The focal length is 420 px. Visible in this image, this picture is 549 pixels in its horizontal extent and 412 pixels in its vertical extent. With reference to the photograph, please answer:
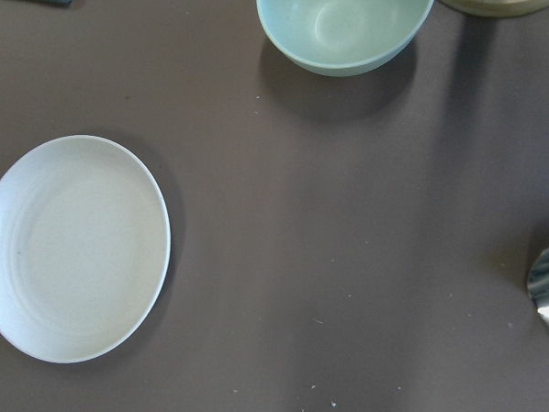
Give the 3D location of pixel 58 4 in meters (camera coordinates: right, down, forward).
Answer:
(-0.232, -0.217, 0.451)

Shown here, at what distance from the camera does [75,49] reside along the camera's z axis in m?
0.436

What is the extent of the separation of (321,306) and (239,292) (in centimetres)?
7.0

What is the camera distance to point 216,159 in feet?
1.252

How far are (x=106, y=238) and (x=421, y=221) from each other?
277 mm

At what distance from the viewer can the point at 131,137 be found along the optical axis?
1.330 ft

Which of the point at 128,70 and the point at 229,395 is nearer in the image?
the point at 229,395

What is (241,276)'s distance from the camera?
0.359 meters

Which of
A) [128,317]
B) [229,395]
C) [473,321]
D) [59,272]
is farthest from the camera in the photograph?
[59,272]

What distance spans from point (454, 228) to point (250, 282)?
168 mm

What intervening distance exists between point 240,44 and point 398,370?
31.0cm

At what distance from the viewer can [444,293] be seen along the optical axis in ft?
1.057

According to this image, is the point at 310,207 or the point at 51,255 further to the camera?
the point at 51,255

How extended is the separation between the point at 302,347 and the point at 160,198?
0.172 meters

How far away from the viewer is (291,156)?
36.6cm

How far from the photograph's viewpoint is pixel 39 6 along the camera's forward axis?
456 mm

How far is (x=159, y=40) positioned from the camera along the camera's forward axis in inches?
16.34

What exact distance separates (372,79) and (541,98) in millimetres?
130

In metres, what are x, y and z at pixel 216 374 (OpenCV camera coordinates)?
(-0.048, 0.139, 0.351)

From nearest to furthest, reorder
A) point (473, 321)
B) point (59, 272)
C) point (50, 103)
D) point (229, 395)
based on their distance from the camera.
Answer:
point (473, 321) → point (229, 395) → point (59, 272) → point (50, 103)

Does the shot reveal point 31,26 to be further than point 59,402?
Yes

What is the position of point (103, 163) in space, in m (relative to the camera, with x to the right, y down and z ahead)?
(-0.162, -0.040, 0.399)

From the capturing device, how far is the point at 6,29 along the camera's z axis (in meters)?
0.461
